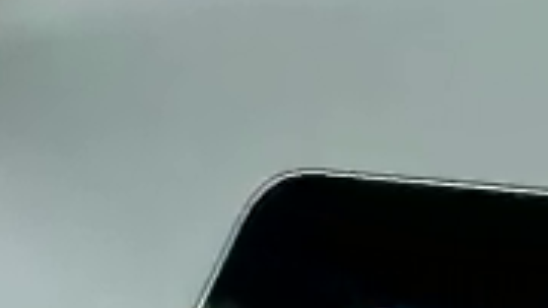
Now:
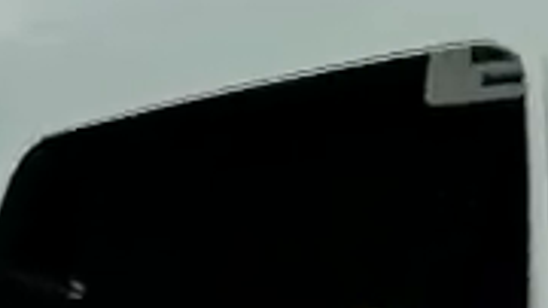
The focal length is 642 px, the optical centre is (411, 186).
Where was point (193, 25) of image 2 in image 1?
[542, 67]
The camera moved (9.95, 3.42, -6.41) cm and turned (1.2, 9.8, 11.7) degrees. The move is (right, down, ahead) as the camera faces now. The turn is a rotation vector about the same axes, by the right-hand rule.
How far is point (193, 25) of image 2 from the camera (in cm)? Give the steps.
Same point in image 1: (542, 67)
Lens distortion: too large to triangulate
Depth: about 27.6 cm
